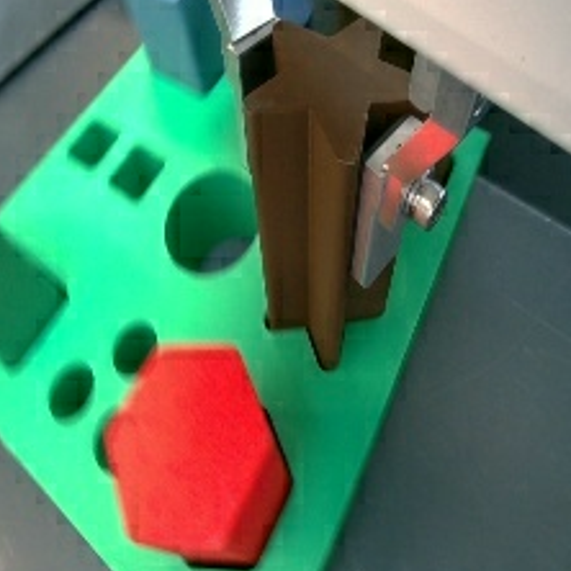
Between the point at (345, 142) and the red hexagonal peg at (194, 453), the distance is 0.083 metres.
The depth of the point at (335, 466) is 0.167 metres.
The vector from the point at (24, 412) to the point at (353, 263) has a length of 0.163 metres.
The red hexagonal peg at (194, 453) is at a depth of 0.123 metres.
